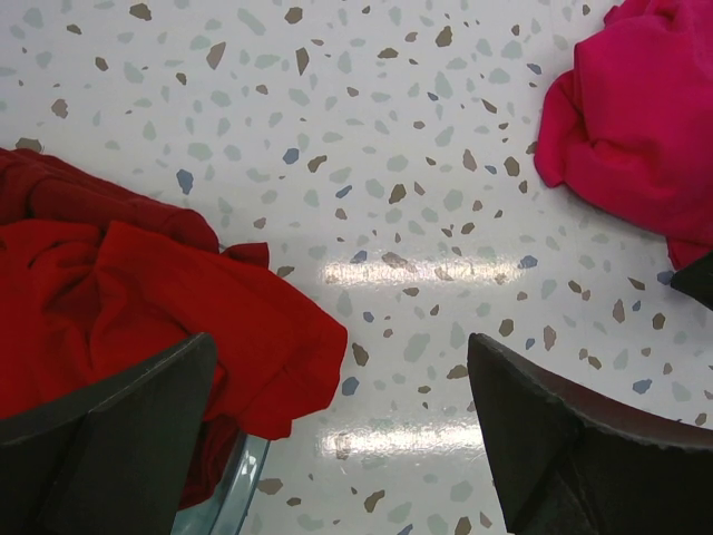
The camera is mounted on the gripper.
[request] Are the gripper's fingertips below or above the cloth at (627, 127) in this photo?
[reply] below
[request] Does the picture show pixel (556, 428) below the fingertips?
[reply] yes
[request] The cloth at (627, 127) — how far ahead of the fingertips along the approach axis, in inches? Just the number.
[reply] 9.1
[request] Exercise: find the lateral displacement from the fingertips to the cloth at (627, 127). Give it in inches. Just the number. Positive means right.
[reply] 8.7
